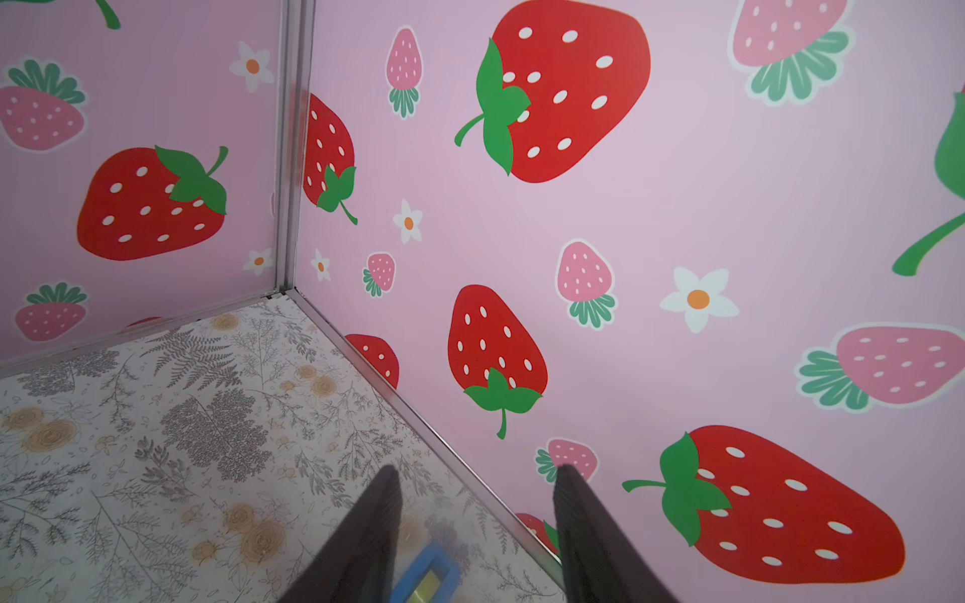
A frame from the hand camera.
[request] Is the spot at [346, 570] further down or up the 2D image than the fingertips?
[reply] In the 2D image, the spot at [346, 570] appears further down.
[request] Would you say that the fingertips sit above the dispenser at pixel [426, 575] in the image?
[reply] Yes.
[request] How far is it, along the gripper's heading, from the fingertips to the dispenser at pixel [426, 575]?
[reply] Approx. 14.7 cm.
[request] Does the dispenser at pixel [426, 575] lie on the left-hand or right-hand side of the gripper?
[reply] I'd say left.
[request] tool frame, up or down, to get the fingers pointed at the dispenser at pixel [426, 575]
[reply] Shift down.
